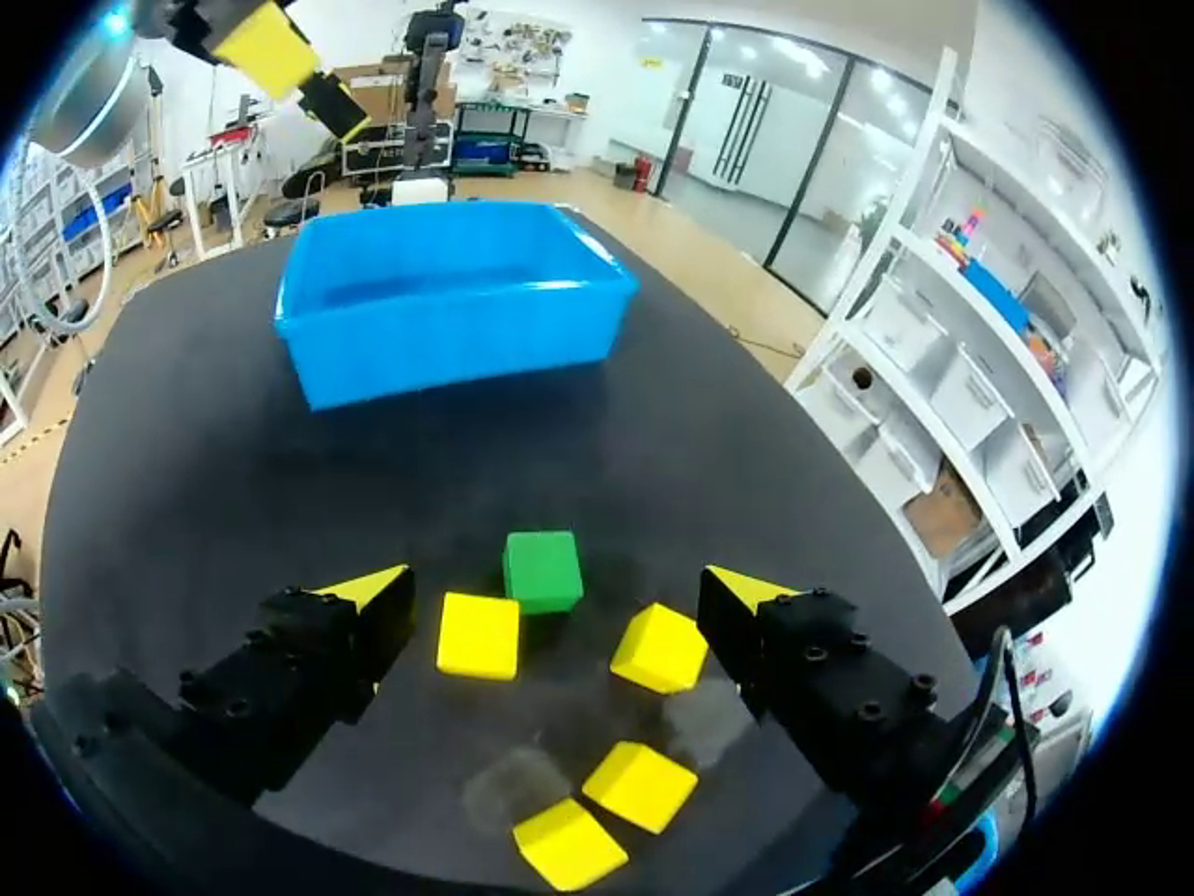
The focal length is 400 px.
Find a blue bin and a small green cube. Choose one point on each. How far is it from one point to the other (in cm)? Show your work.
Blue bin: pixel (407, 297), depth ≈ 18.5 cm
Small green cube: pixel (541, 564), depth ≈ 15.5 cm
Gap across the image ≈ 14.5 cm
Depth gap = 18.5 - 15.5 = 3.0 cm
Total distance = sqrt(gap across the image^2 + depth gap^2) = sqrt(14.5^2 + 3.0^2) = 14.8 cm
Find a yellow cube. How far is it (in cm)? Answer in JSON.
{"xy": [478, 626], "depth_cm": 13.1}
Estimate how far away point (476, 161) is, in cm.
299.6
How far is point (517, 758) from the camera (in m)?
0.121
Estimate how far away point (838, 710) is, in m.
0.042
